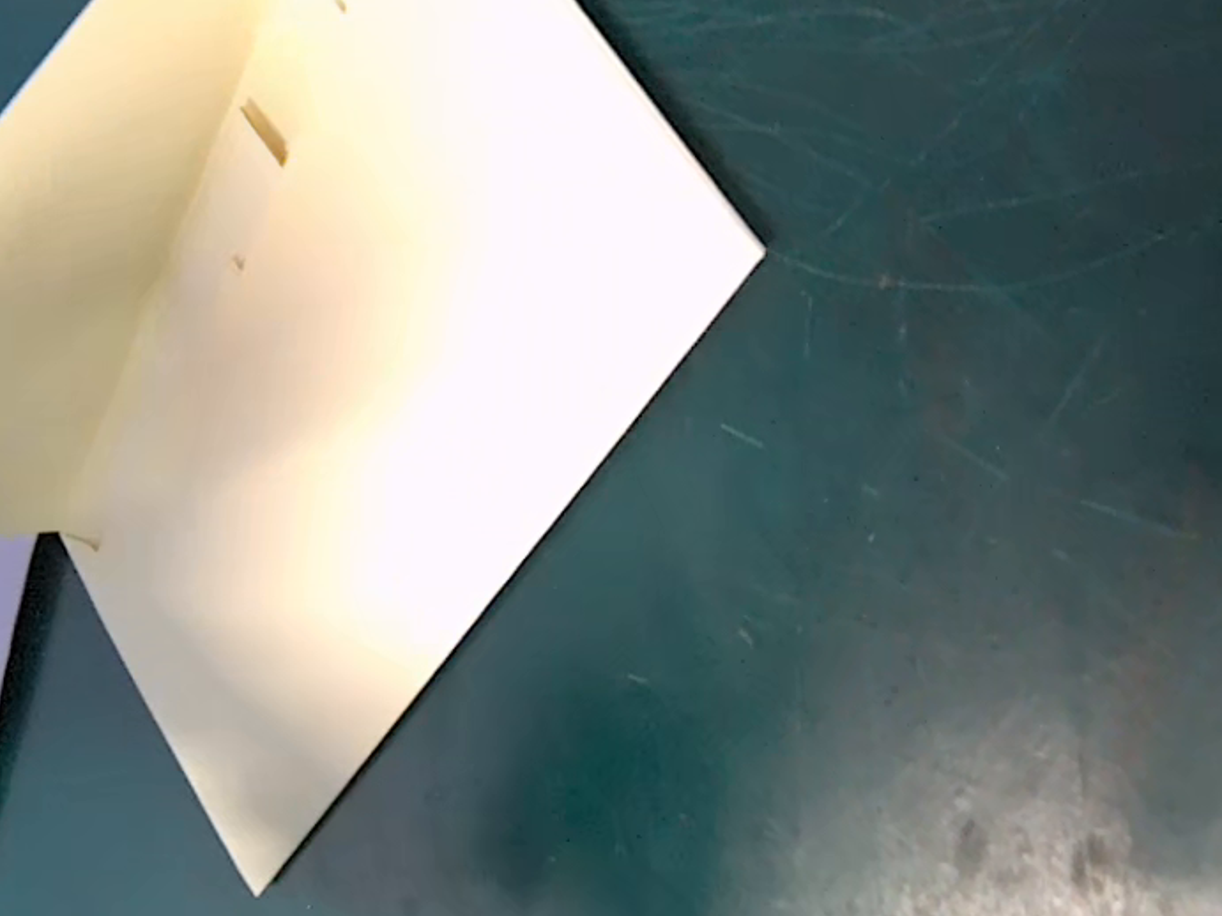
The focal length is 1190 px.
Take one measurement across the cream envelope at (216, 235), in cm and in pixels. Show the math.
Actual span ~ 12.3 cm
Opposite edges: (26, 85), (562, 507)
Apparent span = sqrt((562 - 26)**2 + (507 - 85)**2) = 682 px
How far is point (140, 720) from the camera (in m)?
0.324
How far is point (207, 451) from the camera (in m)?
0.279
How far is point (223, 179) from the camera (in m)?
0.255
